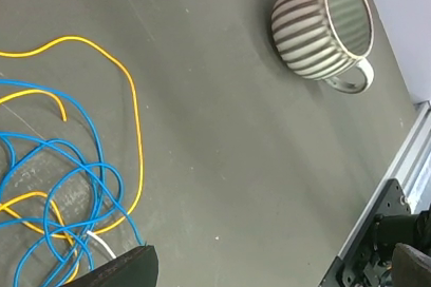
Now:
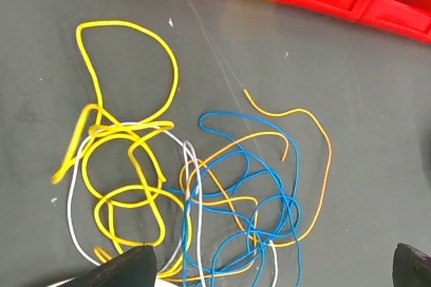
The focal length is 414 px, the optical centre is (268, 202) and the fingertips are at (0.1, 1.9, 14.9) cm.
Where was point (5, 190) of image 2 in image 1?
out of view
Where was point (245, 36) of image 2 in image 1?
out of view
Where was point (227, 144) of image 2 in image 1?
out of view
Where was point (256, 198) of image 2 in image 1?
[41, 191]
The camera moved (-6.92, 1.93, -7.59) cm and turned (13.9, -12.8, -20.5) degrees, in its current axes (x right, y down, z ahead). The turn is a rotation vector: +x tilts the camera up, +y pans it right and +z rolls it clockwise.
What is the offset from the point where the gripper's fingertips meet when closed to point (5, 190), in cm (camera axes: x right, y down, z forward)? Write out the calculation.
Match in image 1: out of view, so can't triangulate
Depth: about 25.2 cm
Right of the camera: about -16.2 cm
Down from the camera: about -0.7 cm
From the fingertips = (right, down, depth) - fingertips = (-16.2, -0.7, 25.2) - (0.1, 1.9, 14.9) = (-16.3, -2.6, 10.3) cm
Between the fingers? no
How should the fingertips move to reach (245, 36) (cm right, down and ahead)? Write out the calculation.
Match in image 1: out of view, so can't triangulate
Depth: about 35.9 cm
Right of the camera = (x - centre x) * depth / focal length = (245 - 268) * 35.9 / 414 = -2.0 cm
Down from the camera = (y - centre y) * depth / focal length = (36 - 202) * 35.9 / 414 = -14.4 cm
From the fingertips = (right, down, depth) - fingertips = (-2.0, -14.4, 35.9) - (0.1, 1.9, 14.9) = (-2.1, -16.3, 21.0) cm
Between the fingers? no
